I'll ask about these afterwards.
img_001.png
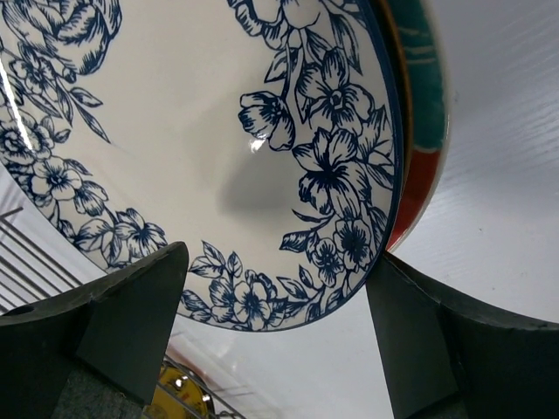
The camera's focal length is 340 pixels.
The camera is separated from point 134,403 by 10.0 cm.
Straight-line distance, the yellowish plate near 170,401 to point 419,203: 36.1 cm.
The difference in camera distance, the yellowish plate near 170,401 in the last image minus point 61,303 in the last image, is 28.9 cm.
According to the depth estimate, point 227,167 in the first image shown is 16.8 cm from the camera.
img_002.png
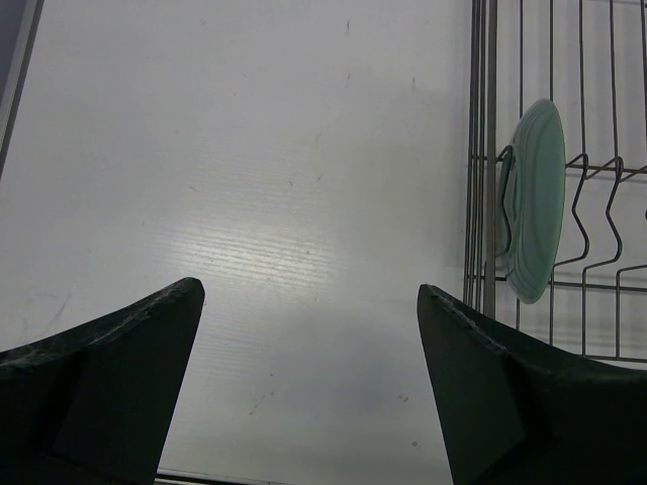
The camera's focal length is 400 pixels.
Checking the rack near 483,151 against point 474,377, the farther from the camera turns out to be the rack near 483,151.
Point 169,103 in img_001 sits 16.5 cm from the camera.
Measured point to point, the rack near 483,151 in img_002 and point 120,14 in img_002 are 37.5 cm apart.
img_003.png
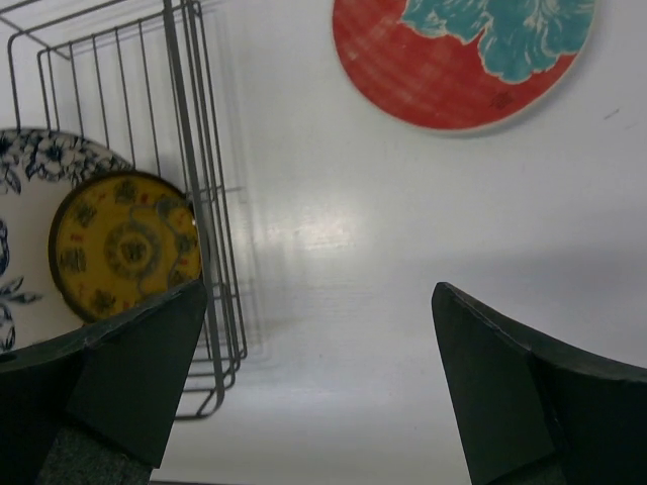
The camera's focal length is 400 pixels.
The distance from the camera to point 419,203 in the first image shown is 14.6 cm.
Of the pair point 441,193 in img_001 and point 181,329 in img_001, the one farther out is point 181,329 in img_001.
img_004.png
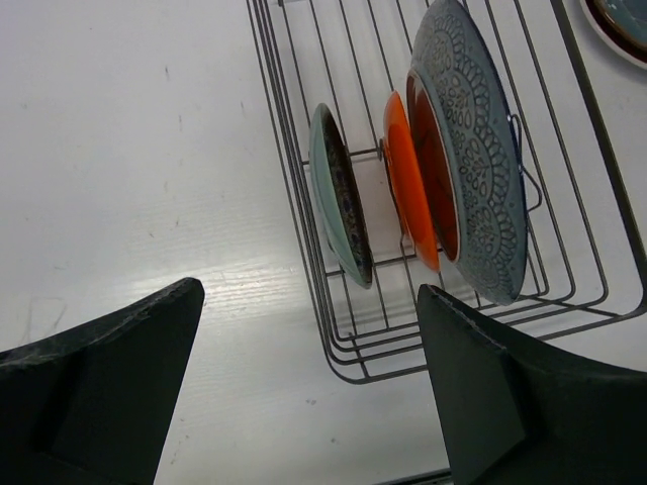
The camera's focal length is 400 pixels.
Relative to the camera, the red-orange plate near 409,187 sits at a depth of 26.4 cm.
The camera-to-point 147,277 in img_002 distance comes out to 35.2 cm.
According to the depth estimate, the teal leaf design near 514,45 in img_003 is 33.2 cm from the camera.
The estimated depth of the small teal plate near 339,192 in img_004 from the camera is 25.9 cm.
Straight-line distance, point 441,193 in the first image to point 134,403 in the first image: 15.5 cm.
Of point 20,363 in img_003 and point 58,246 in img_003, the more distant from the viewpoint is point 58,246 in img_003.
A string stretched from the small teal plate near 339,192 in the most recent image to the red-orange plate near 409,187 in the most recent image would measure 4.8 cm.
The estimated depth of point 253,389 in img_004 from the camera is 36.5 cm.
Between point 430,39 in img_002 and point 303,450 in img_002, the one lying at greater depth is point 430,39 in img_002.
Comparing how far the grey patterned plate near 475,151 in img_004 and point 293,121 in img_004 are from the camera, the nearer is the grey patterned plate near 475,151 in img_004.
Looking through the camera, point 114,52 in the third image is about 44.2 cm away.
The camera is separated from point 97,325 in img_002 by 9.7 cm.
